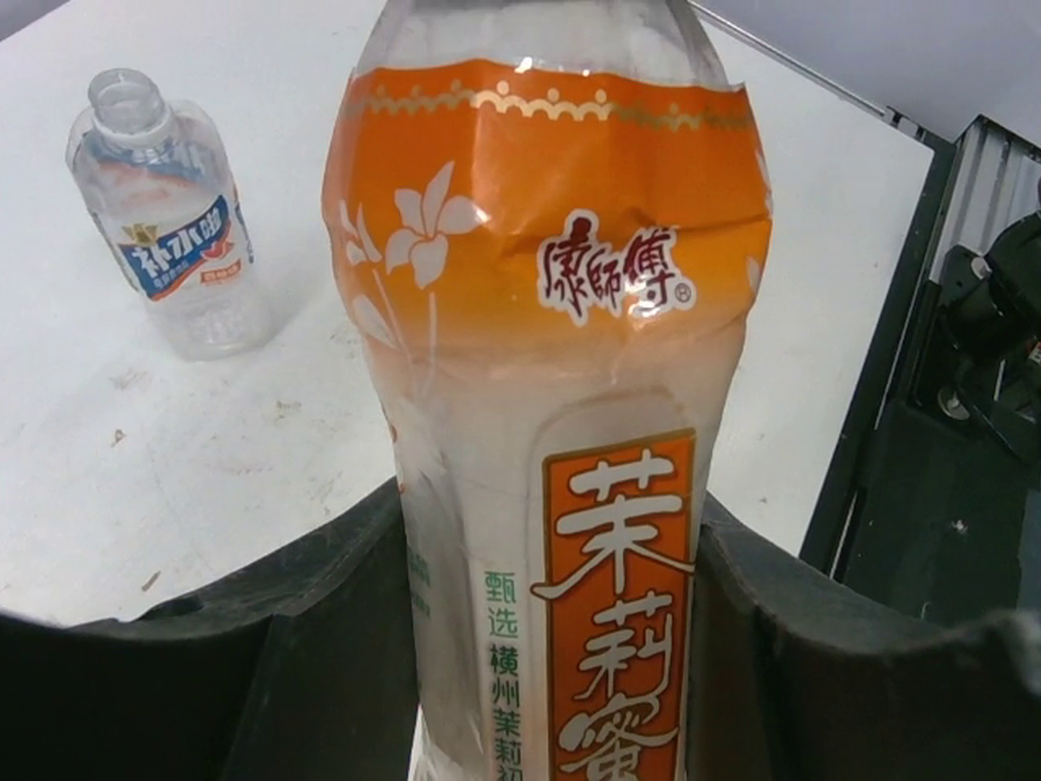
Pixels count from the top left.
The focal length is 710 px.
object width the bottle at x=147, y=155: 6.5cm
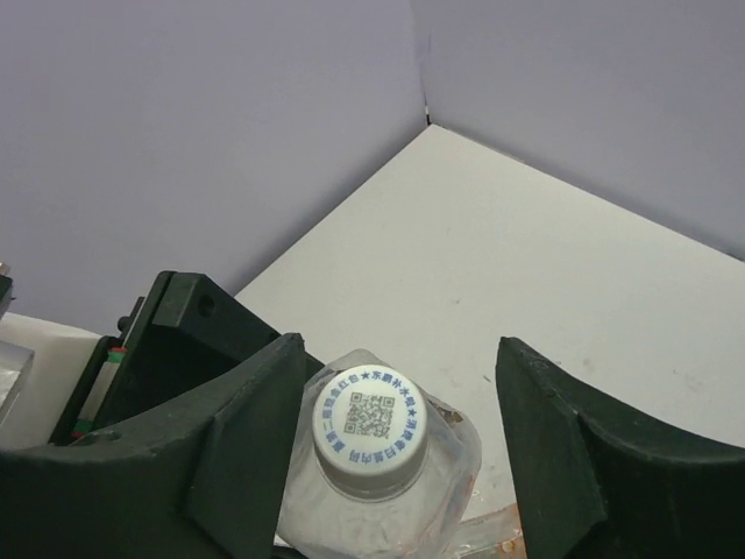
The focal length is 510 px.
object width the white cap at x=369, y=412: 2.8cm
